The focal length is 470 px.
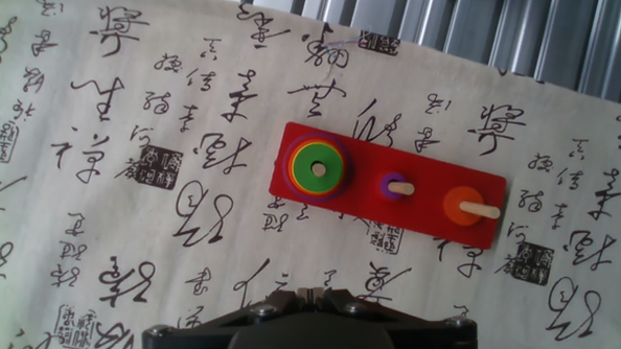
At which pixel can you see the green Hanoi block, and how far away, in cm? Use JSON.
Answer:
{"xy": [318, 168], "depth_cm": 30.7}

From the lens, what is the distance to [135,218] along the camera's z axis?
0.369 metres

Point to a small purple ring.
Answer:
(389,187)

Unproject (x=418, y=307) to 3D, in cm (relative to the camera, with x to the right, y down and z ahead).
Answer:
(8.7, 10.6, 37.9)

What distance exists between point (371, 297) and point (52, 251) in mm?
248

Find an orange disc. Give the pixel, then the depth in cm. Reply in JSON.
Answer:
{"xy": [460, 203], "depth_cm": 36.0}

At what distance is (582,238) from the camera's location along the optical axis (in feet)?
1.262

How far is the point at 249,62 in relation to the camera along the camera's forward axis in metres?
0.373

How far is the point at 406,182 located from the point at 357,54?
0.110 m

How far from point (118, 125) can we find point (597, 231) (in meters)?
0.393

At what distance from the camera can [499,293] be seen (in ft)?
1.250

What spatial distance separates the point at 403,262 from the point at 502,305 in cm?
8.7

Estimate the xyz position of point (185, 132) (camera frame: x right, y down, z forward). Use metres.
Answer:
(-0.098, -0.033, 0.371)

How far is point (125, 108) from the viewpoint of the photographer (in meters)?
0.369

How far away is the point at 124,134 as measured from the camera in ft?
1.211

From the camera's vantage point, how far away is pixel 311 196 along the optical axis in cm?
35.3

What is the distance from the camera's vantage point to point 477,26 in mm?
383
